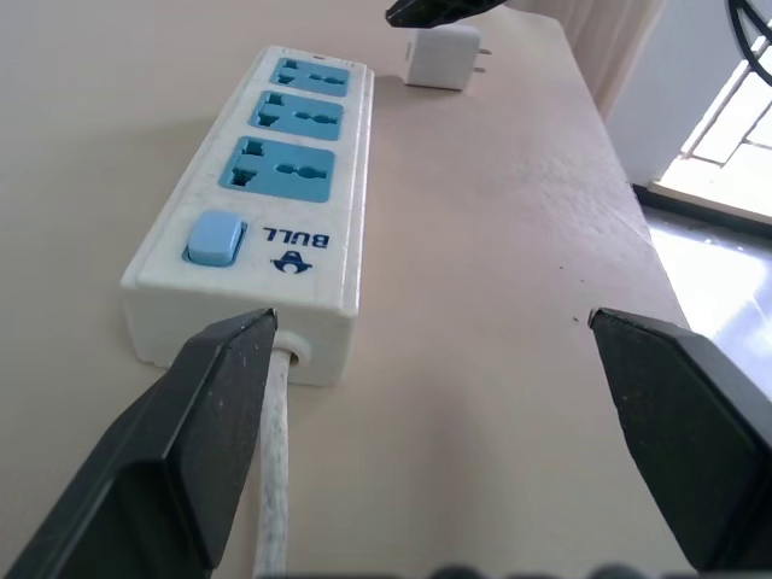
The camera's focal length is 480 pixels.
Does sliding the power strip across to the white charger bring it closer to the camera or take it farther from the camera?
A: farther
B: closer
A
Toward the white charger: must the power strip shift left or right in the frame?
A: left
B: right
B
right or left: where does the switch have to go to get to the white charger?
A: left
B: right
B
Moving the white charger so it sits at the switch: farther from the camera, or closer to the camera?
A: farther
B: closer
B
